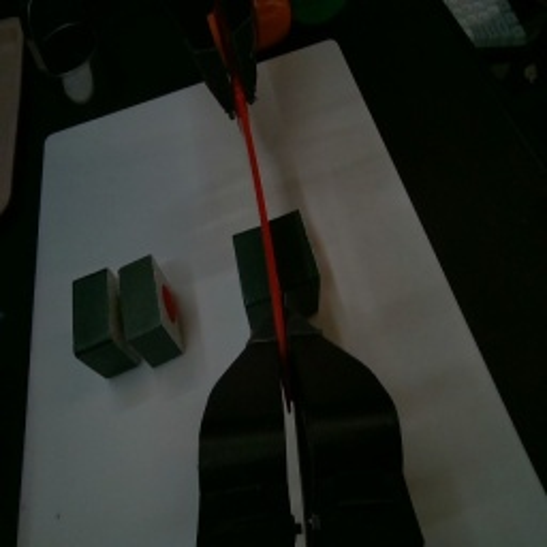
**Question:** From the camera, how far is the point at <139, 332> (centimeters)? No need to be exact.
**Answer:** 18 centimeters

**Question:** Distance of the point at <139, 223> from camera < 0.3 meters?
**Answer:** yes

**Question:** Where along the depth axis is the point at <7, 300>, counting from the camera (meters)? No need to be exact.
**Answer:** 0.24 meters

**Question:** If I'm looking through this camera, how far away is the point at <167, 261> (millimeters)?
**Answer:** 233 millimeters

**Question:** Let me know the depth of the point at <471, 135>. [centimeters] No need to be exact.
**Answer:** 25 centimeters

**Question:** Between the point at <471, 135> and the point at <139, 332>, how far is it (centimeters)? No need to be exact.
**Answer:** 25 centimeters

